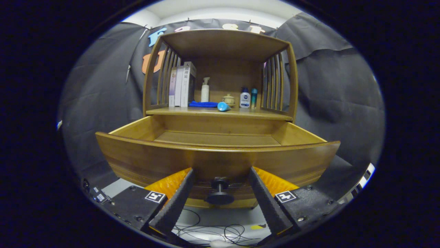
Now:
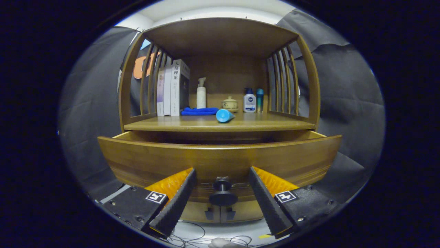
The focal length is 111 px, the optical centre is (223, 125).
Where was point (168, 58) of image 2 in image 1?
[178, 58]
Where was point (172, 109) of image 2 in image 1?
[182, 101]
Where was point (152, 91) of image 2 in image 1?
[162, 85]
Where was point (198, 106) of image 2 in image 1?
[202, 100]
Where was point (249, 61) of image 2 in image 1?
[247, 64]
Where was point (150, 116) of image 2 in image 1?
[163, 106]
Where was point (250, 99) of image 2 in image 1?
[245, 96]
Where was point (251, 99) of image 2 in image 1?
[246, 97]
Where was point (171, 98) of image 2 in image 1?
[182, 92]
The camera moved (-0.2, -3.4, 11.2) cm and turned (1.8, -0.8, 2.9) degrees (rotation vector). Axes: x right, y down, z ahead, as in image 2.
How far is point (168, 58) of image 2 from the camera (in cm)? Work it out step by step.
Match in image 1: (178, 58)
Lens distortion: too large to triangulate
Estimated depth ≈ 41.1 cm
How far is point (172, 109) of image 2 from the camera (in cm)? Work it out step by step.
Match in image 1: (182, 101)
Lens distortion: too large to triangulate
Estimated depth ≈ 39.1 cm
